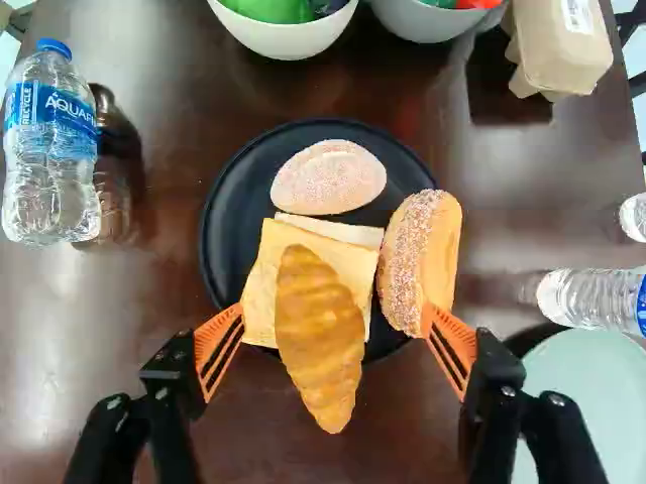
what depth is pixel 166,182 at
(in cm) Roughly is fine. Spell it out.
Twenty-four centimetres
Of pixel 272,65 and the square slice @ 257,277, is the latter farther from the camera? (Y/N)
N
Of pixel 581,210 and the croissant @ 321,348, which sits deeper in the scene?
Pixel 581,210
